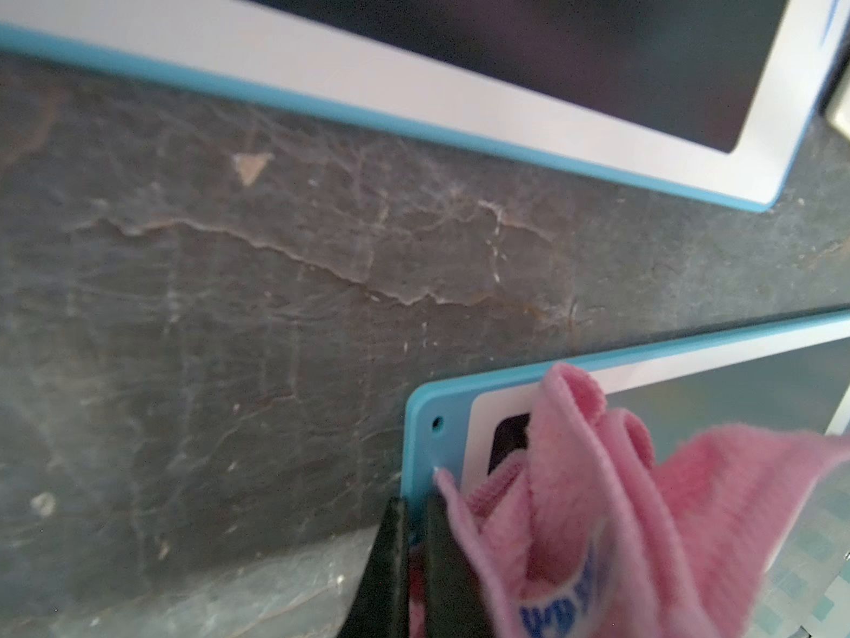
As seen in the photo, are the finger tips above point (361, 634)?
Yes.
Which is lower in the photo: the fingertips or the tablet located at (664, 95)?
In the photo, the fingertips appear lower than the tablet located at (664, 95).
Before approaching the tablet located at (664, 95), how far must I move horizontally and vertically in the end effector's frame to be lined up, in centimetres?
The alignment correction needed for the tablet located at (664, 95) in gripper coordinates is 5.8 cm to the right and 9.3 cm up.
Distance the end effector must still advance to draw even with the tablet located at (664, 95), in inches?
Roughly 1.3 in.
